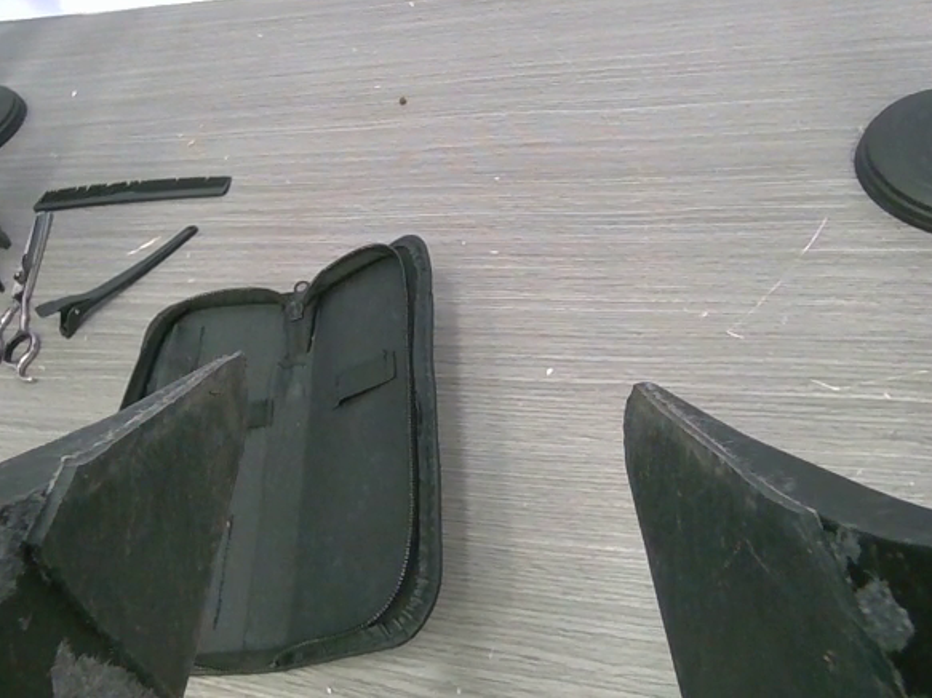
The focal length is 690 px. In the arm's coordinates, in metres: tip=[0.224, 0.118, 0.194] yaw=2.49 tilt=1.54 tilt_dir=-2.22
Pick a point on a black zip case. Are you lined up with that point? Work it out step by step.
Black zip case: at (323, 579)
Spot straight below the gripper: (534, 617)
Offset right in the picture ≈ -0.091 m
Offset up in the picture ≈ 0.017 m
Picture right, in the arm's axes = (cos(yaw), sin(yaw)) = (cos(2.49), sin(2.49)) = (-0.795, 0.606)
Picture up, in the arm's axes = (-sin(yaw), cos(yaw)) = (-0.606, -0.795)
Move = offset right * picture right + offset up * picture up = -0.091 * (-0.795, 0.606) + 0.017 * (-0.606, -0.795) = (0.062, -0.069) m
Goal = tip + move = (0.224, 0.118) + (0.062, -0.069) = (0.286, 0.049) m
Length of the move = sqrt(0.062^2 + (-0.069)^2) = 0.093 m
Lined up (within 0.02 m)? 0.093 >= 0.02, so no
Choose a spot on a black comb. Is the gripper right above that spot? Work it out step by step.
Black comb: at (149, 190)
Spot straight below the gripper: (534, 617)
Offset right in the picture ≈ -0.265 m
Offset up in the picture ≈ 0.318 m
Picture right, in the arm's axes = (cos(yaw), sin(yaw)) = (cos(2.49), sin(2.49)) = (-0.795, 0.606)
Picture up, in the arm's axes = (-sin(yaw), cos(yaw)) = (-0.606, -0.795)
Move = offset right * picture right + offset up * picture up = -0.265 * (-0.795, 0.606) + 0.318 * (-0.606, -0.795) = (0.018, -0.413) m
Goal = tip + move = (0.224, 0.118) + (0.018, -0.413) = (0.242, -0.295) m
Length of the move = sqrt(0.018^2 + (-0.413)^2) = 0.413 m
Lined up (within 0.02 m)? 0.413 >= 0.02, so no
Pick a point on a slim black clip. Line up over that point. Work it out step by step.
Slim black clip: at (74, 307)
Spot straight below the gripper: (534, 617)
Offset right in the picture ≈ -0.284 m
Offset up in the picture ≈ 0.202 m
Picture right, in the arm's axes = (cos(yaw), sin(yaw)) = (cos(2.49), sin(2.49)) = (-0.795, 0.606)
Picture up, in the arm's axes = (-sin(yaw), cos(yaw)) = (-0.606, -0.795)
Move = offset right * picture right + offset up * picture up = -0.284 * (-0.795, 0.606) + 0.202 * (-0.606, -0.795) = (0.103, -0.333) m
Goal = tip + move = (0.224, 0.118) + (0.103, -0.333) = (0.327, -0.215) m
Length of the move = sqrt(0.103^2 + (-0.333)^2) = 0.349 m
Lined up before the move (within 0.02 m)? 0.349 >= 0.02, so no
